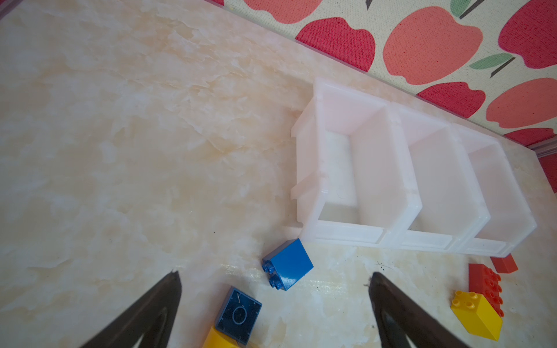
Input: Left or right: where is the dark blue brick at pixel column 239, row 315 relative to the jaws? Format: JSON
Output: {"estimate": "left"}
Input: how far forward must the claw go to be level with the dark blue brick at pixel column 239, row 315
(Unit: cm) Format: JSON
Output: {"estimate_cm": 4.4}
